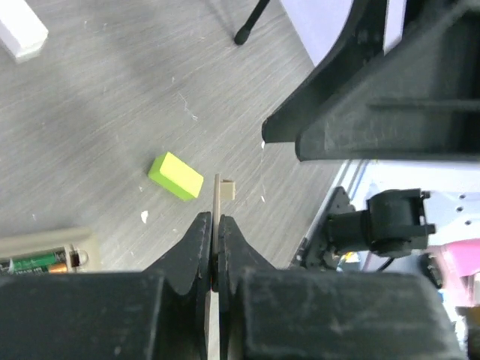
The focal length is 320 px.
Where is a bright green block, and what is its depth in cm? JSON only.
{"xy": [171, 172], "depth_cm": 32.2}
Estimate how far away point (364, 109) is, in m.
0.137
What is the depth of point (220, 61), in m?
0.458
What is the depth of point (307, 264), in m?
0.465
